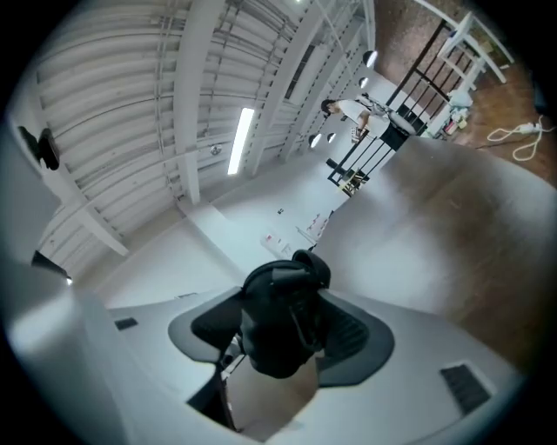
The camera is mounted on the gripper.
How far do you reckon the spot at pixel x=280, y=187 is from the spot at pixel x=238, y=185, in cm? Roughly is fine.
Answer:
128 cm
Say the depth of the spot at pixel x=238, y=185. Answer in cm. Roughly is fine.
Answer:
330 cm
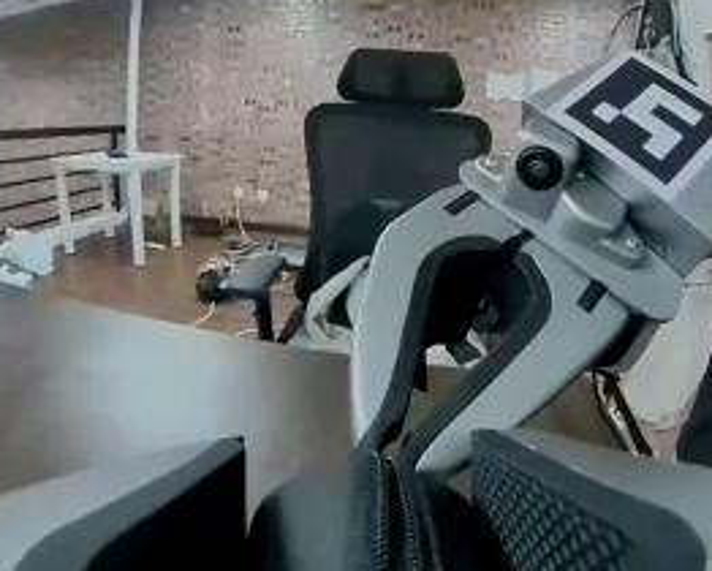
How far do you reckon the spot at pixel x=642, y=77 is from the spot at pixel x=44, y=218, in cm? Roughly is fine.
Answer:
434 cm
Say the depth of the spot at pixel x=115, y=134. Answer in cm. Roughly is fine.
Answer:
351 cm
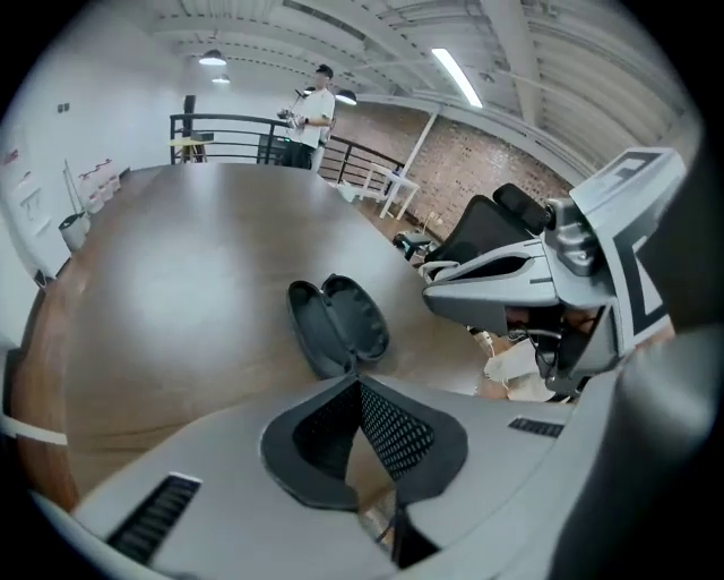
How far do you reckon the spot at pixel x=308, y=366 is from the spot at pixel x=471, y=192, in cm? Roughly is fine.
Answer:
381 cm
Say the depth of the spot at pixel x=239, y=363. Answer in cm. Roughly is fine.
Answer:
18 cm
